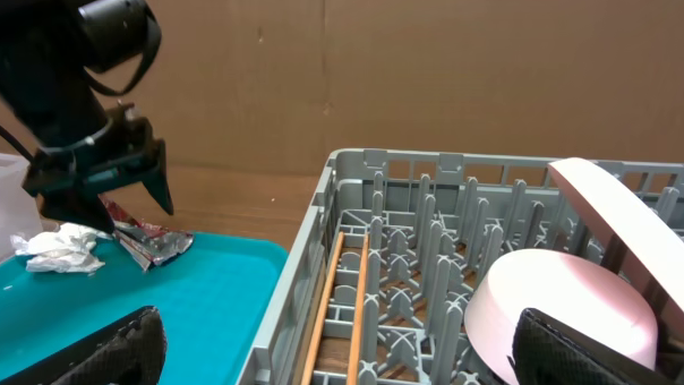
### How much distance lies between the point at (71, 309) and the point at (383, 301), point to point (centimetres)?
30.1 centimetres

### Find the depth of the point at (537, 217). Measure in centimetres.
42.5 centimetres

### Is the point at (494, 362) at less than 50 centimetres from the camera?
yes

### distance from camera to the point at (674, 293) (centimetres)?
18.5 centimetres

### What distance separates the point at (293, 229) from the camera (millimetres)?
491 millimetres

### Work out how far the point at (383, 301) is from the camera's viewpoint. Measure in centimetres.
35.3 centimetres

